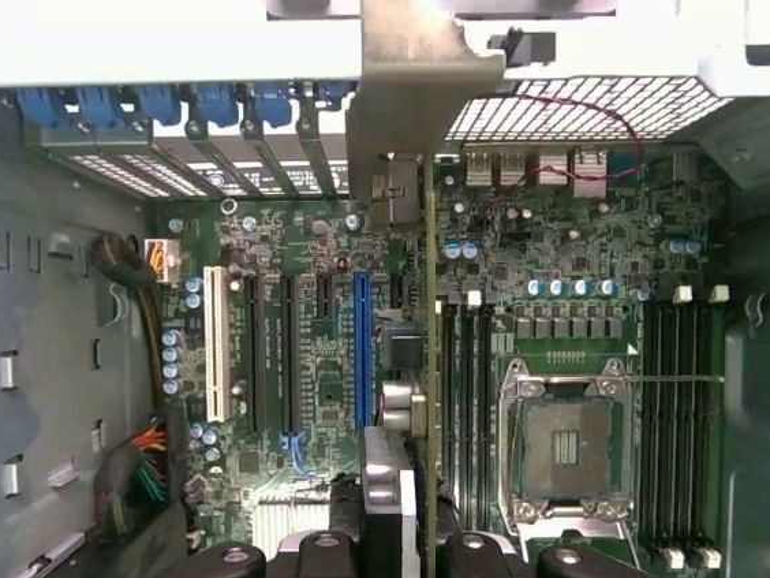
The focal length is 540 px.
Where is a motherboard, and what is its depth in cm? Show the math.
Position in the image: (578, 304)
Opposite edges: (163, 373), (720, 373)
Span in the image = 720 - 163 = 557 px
Physical span: about 31.5 cm
Distance from the camera = focal length * physical span / span in the image = 540 * 31.5 / 557 = 30.5 cm
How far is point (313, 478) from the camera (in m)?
0.31
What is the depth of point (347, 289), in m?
0.31
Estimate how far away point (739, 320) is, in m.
0.29
